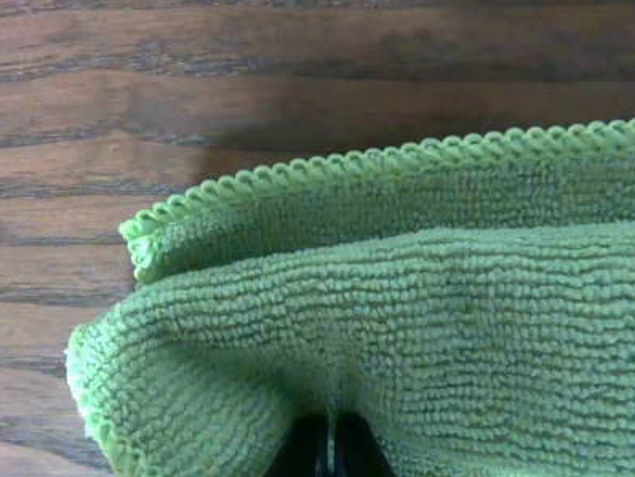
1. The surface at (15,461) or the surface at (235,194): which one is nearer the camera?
surface at (235,194)
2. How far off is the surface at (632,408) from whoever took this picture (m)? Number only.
0.067
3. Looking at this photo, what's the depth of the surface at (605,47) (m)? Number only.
0.080
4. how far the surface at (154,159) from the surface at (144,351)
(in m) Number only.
0.038
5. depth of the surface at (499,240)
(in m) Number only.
0.071
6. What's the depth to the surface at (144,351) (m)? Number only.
0.073
